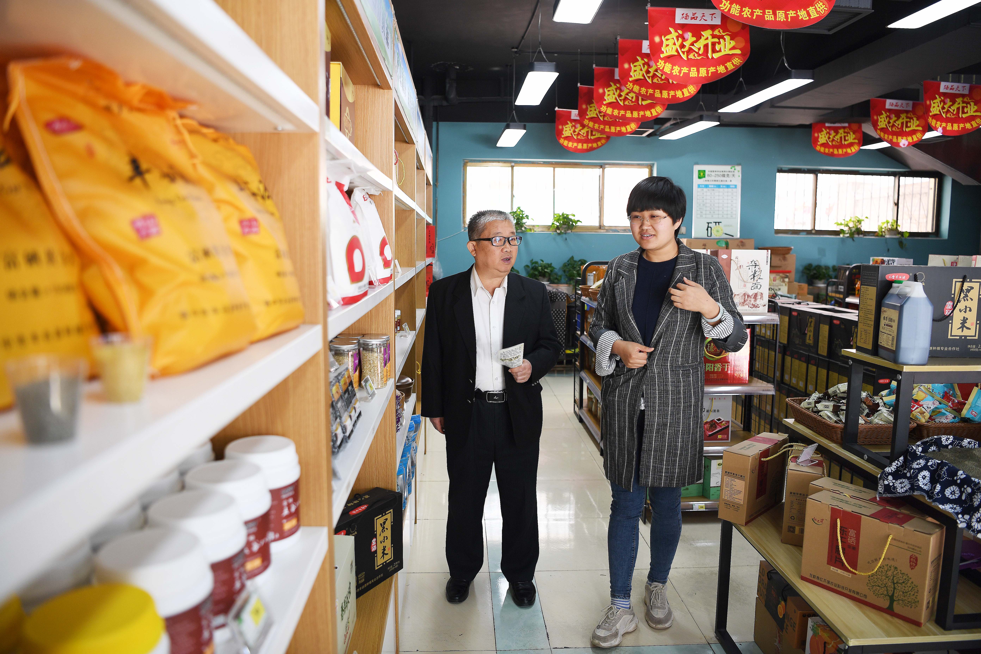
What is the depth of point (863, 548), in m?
1.893
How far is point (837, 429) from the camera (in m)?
2.485
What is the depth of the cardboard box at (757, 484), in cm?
256.8
